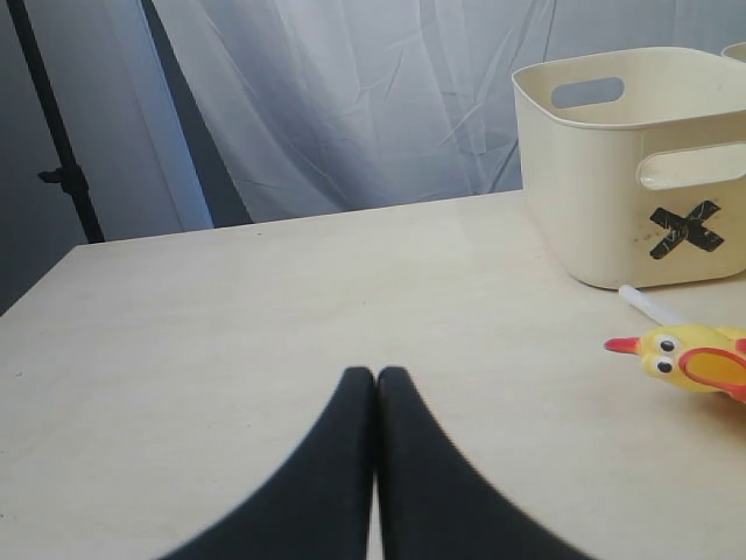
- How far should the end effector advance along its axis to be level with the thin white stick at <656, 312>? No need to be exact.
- 0.29m.
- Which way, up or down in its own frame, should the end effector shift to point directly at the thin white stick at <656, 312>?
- Down.
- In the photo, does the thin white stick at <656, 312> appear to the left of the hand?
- Nope.
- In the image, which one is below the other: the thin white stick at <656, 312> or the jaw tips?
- The jaw tips.
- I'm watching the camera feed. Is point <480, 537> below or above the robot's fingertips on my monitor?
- Below.
